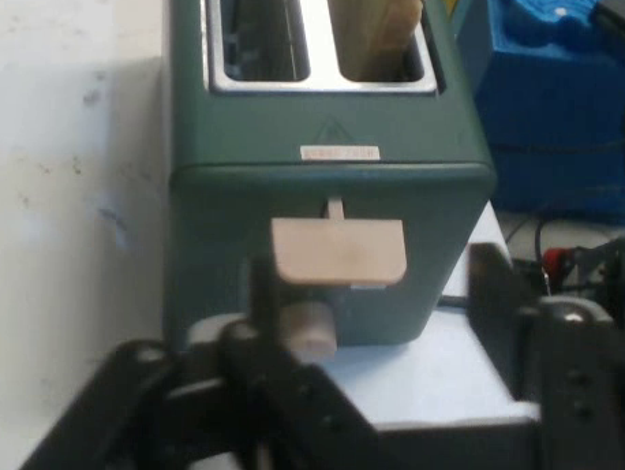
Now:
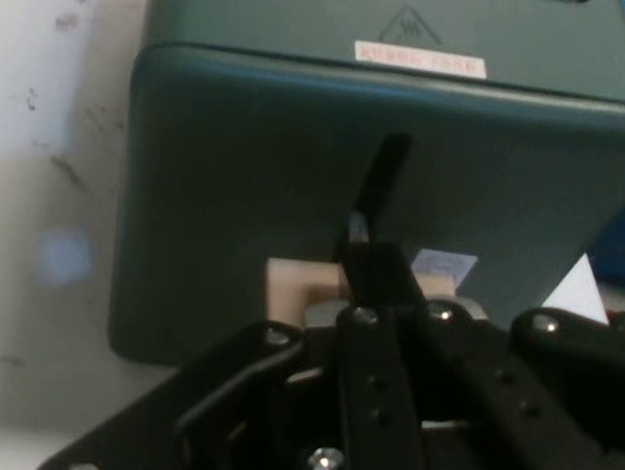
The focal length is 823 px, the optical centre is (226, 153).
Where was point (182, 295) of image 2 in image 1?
[212, 304]
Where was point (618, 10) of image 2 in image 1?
[463, 96]
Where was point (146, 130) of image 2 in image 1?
[180, 214]
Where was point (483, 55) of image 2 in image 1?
[378, 143]
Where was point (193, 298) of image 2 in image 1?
[219, 305]
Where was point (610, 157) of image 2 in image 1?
[462, 195]
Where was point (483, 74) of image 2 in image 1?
[378, 156]
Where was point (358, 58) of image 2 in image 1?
[302, 158]
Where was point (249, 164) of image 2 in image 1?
[245, 224]
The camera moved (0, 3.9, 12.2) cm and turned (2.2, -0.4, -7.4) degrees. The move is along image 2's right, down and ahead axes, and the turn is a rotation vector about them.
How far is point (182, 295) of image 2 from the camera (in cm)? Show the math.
In image 1: (212, 304)
Lens distortion: small
Corrected for the turn = (212, 304) rotated by (-2.2, 0.4, 7.4) degrees = (196, 334)
Parallax in y = 334 - 295 = 39 px
Pixels from centre = 334 - 153 = 181 px
Depth = (focal length * move down - pixels from centre * move ahead) / parallax = (823 * 3.9 - 181 * 12.2) / 39 = (3209.7 - 2208.2) / 39 = 1001.5 / 39 = 25.7 cm
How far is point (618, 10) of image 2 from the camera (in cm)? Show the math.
In image 1: (463, 96)
Lens distortion: small
Corrected for the turn = (463, 96) rotated by (-2.2, 0.4, 7.4) degrees = (472, 159)
Parallax in y = 159 - 10 = 149 px
Pixels from centre = 159 - 153 = 6 px
Depth = (focal length * move down - pixels from centre * move ahead) / parallax = (823 * 3.9 - 6 * 12.2) / 149 = (3209.7 - 73.2) / 149 = 3136.5 / 149 = 21.1 cm
